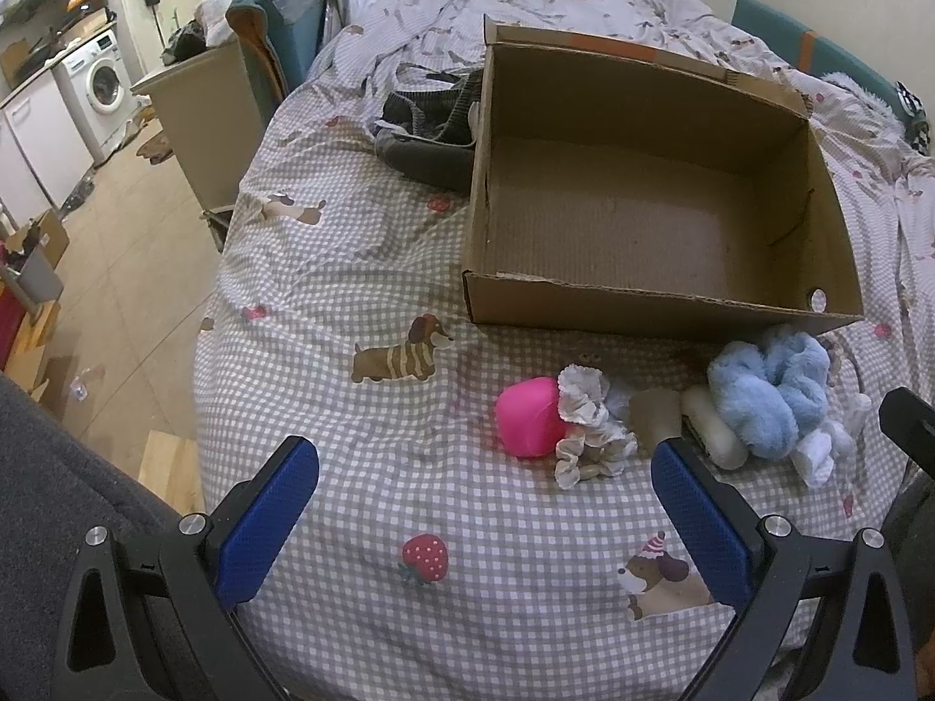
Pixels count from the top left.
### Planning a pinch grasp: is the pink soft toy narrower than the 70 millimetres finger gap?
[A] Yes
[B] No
A

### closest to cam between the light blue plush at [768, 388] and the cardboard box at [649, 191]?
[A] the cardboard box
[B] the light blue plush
B

